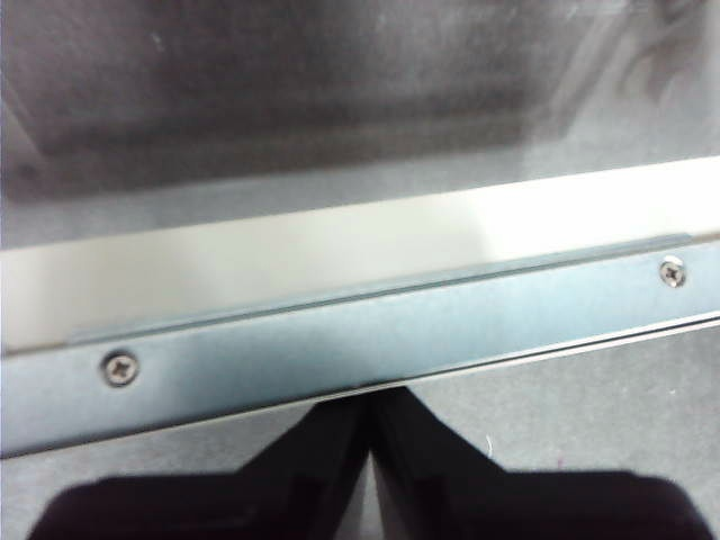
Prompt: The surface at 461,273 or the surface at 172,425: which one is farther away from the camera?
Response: The surface at 461,273

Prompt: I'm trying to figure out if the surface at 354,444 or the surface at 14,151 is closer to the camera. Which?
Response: The surface at 354,444

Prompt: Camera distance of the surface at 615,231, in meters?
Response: 0.130 m

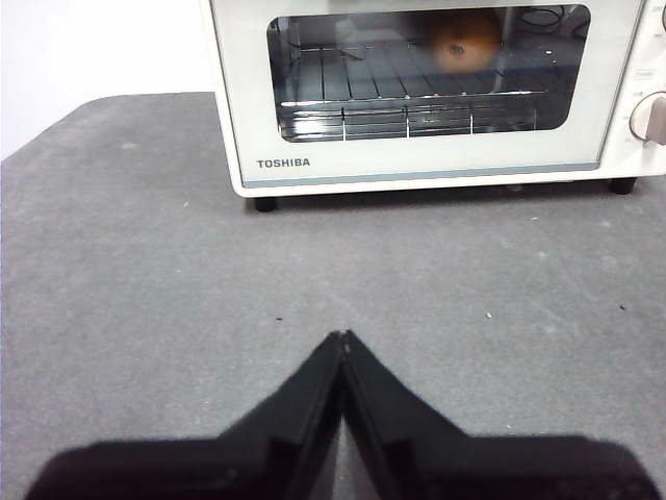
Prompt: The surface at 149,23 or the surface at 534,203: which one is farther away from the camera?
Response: The surface at 149,23

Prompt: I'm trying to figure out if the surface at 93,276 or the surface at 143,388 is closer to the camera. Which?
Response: The surface at 143,388

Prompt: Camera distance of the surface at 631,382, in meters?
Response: 0.251 m

